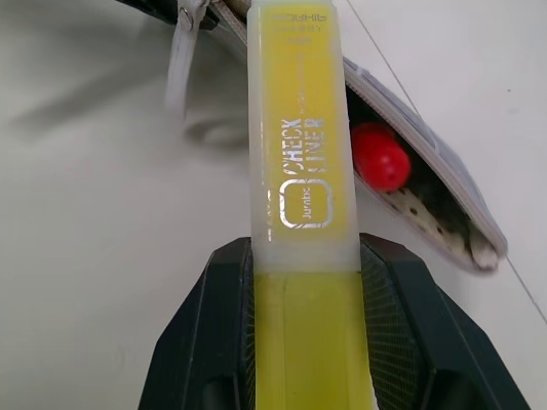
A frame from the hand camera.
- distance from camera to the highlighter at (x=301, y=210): 9.3 cm.
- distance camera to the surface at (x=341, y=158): 9.7 cm.
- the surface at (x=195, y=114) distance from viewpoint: 20.5 cm.
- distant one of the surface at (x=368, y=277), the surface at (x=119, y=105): The surface at (x=119, y=105).
